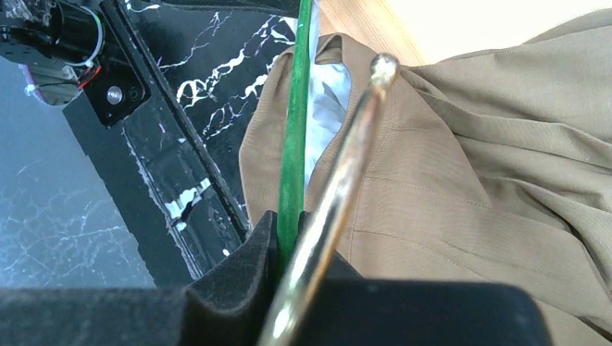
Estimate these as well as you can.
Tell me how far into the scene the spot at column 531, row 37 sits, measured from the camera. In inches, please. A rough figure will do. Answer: I'd estimate 13 in.
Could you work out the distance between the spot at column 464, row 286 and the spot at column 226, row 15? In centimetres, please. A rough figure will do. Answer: 42 cm or so.
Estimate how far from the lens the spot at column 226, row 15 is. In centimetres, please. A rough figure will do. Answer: Roughly 41 cm from the viewpoint.
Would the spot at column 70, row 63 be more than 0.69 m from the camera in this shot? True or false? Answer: False.
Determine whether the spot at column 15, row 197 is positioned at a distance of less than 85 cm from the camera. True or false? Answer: True.
